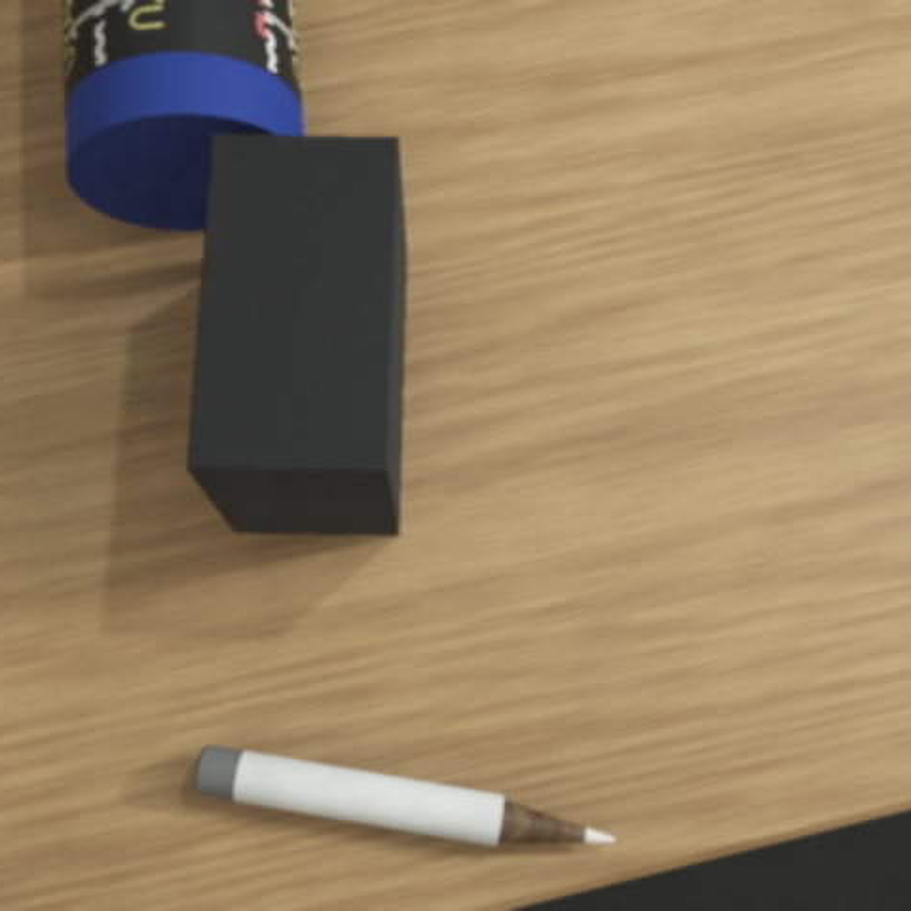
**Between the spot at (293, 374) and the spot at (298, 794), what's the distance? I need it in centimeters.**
approx. 9.1 centimeters

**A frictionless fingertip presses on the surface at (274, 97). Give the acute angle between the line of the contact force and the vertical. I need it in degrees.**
approx. 56°

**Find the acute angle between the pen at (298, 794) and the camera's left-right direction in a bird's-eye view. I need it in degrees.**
approx. 9°

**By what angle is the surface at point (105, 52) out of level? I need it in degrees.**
approx. 28°

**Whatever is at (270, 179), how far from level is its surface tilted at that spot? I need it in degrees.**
approx. 0°

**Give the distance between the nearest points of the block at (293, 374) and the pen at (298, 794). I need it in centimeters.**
approx. 4.9 centimeters

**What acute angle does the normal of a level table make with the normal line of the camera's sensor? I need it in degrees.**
approx. 16°

